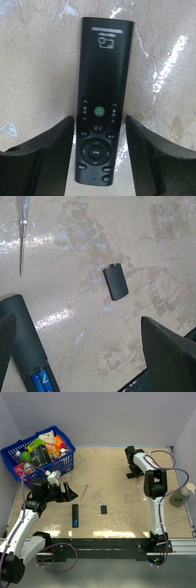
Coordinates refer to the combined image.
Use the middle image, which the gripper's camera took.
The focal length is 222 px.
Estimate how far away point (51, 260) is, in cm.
30.9
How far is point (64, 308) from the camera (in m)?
0.32
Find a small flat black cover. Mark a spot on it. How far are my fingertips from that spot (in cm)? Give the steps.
Where the fingertips would meet: at (77, 319), depth ≈ 14.8 cm
Small flat black cover: at (115, 281), depth ≈ 36.9 cm
Forward = object depth − fingertip depth = 36.9 − 14.8 = 22.1 cm
Right of the fingertips ≈ 5.2 cm
Down from the fingertips ≈ -2.7 cm
Straight-line distance = √(forward² + right² + down²) = √(22.1² + 5.2² + (-2.7)²) = 22.9 cm
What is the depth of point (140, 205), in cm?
42.1
